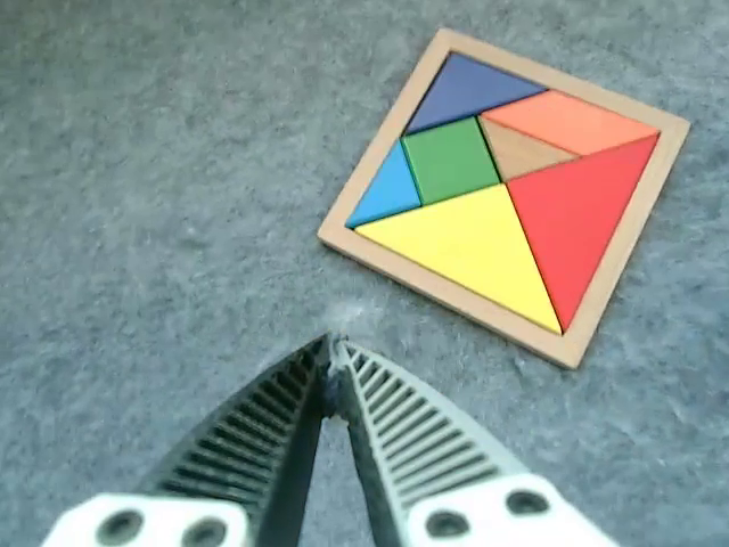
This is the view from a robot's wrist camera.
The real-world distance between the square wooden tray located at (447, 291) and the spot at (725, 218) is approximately 12 centimetres.
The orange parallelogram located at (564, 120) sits 23 centimetres from the camera.
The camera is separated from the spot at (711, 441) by 19 centimetres.
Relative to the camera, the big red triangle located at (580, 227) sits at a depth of 21 centimetres.
